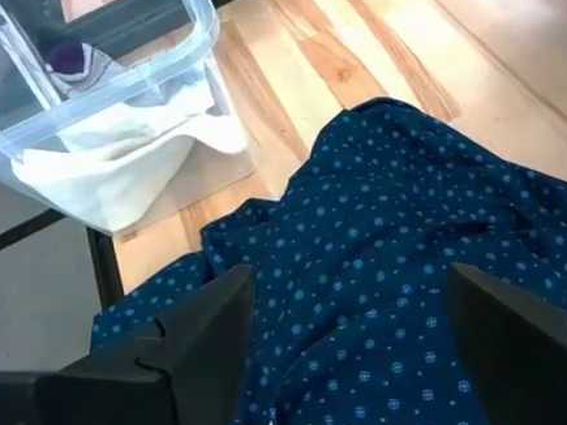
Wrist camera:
**depth from camera for the shirt @ (x=394, y=249)
No need to be exact.**
22 cm

**Determine whether the point at (x=273, y=386) or the point at (x=217, y=369) is closer to the camera.**
the point at (x=217, y=369)

**How far is it from the shirt @ (x=394, y=249) over to the point at (x=217, y=369)? No need to be exact.**
15 cm

**how far the point at (x=241, y=235) from the point at (x=416, y=219)
No need to be exact.**
12 cm

**Tell me the distance between the camera and the point at (x=416, y=219). No need to be exact.**
23 cm

**Please report the distance between the lens and the point at (x=395, y=28). No need to be exact.**
40 cm

**Determine whether the point at (x=241, y=235) is positioned farther from the camera than the point at (x=488, y=247).**
yes

**From this vantage point, how far off is the point at (x=194, y=58)? No need to be exact.**
24 cm

